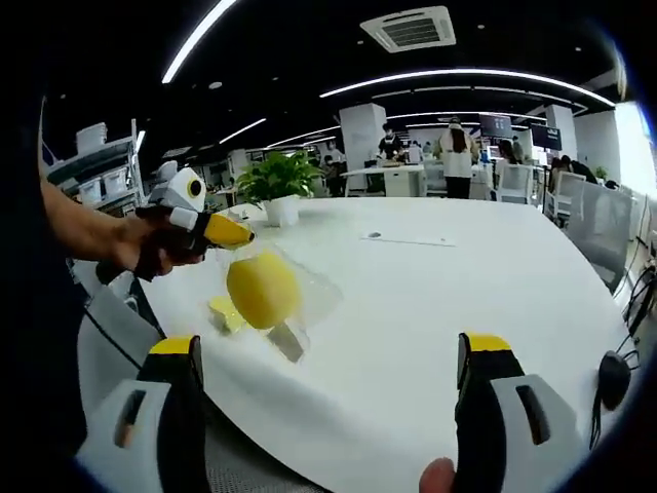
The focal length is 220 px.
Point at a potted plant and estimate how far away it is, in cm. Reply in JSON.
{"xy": [274, 182], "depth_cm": 78.2}
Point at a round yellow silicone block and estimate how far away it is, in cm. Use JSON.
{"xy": [263, 287], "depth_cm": 18.1}
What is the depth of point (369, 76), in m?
3.138
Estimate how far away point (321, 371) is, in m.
0.248
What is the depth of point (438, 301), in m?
0.331
